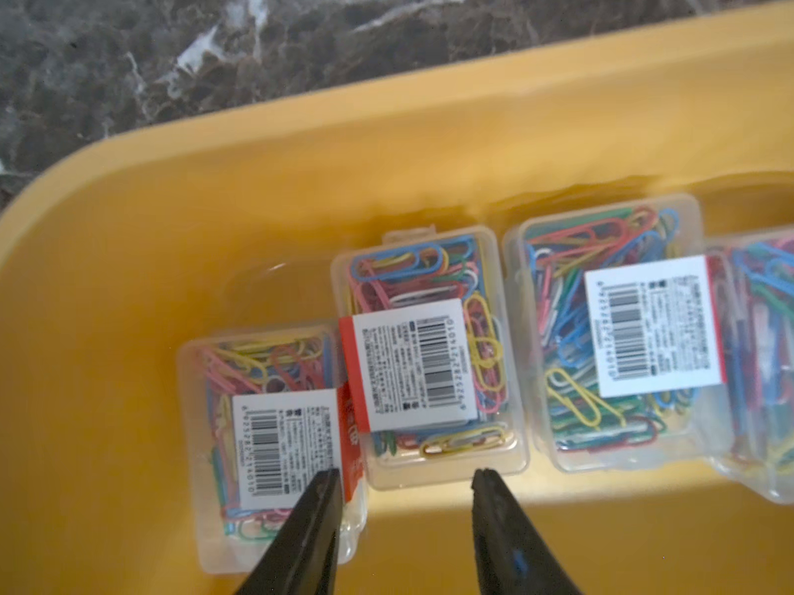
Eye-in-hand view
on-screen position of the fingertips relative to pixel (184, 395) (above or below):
below
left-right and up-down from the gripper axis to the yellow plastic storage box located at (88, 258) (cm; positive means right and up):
-7.2, 6.1
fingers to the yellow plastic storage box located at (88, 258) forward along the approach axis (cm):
0.9
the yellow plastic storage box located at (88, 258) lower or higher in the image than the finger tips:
higher
